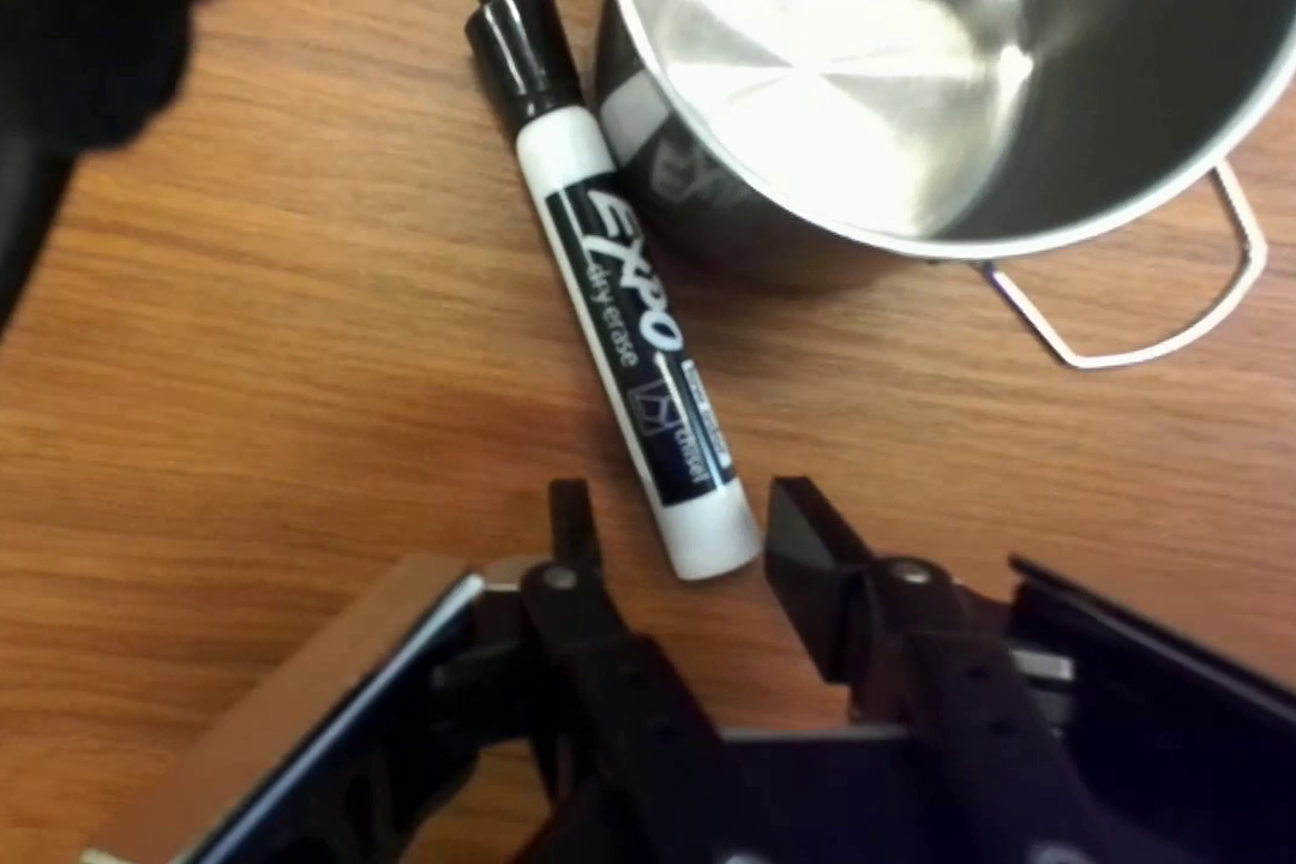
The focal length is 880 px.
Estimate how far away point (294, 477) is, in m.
0.192
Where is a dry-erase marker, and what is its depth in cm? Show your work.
Position in the image: (637, 348)
Opposite edges: (570, 300), (653, 268)
Span in pixels = √((653 - 570)² + (300 - 268)²) = 89 px
True span ≈ 1.8 cm
Distance from the camera = focal length · true span / span in pixels = 880 · 1.8 / 89 = 17.8 cm
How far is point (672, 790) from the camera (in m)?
0.078
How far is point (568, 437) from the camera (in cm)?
19.2
